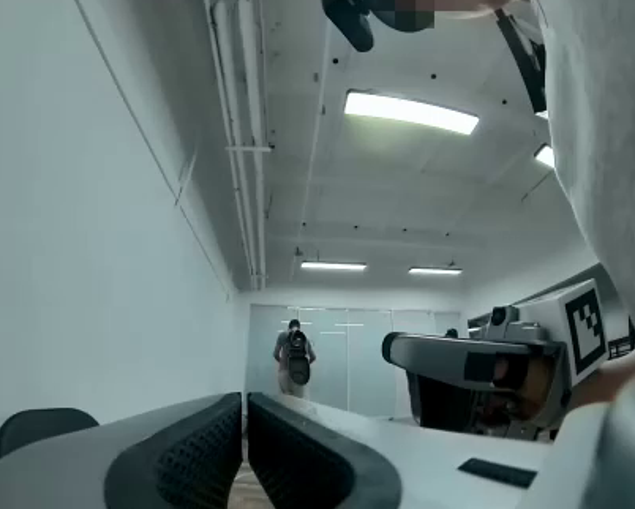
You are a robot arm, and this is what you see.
**Question:** What's the front-to-back distance from the surface at [65, 346] to the surface at [436, 263], relative to the camera? Answer in m.
**Answer:** 5.00

**Question:** Is the surface at [188, 255] out past 4 meters from the camera?
**Answer:** no

**Question:** So how much further back is the surface at [210, 193] than the surface at [48, 316], then? Answer in m.
**Answer:** 1.88

**Question:** Depth reading at the surface at [458, 206]? Answer in m.
**Answer:** 4.11

**Question:** What's the camera's distance to the surface at [400, 133]? Answer in m.
**Answer:** 2.88

